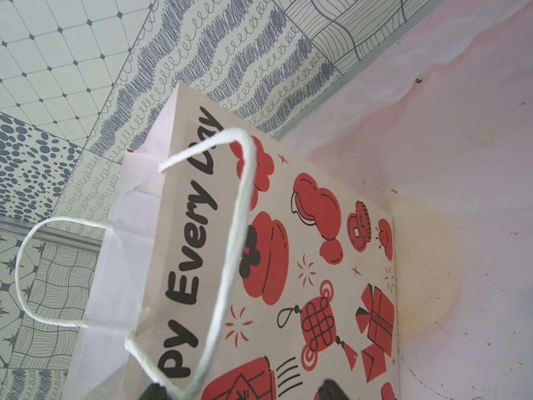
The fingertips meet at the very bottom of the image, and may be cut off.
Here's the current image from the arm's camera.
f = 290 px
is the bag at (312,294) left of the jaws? No.
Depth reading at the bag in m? 0.218
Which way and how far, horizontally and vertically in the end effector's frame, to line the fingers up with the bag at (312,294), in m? 0.054 to the right; 0.050 down
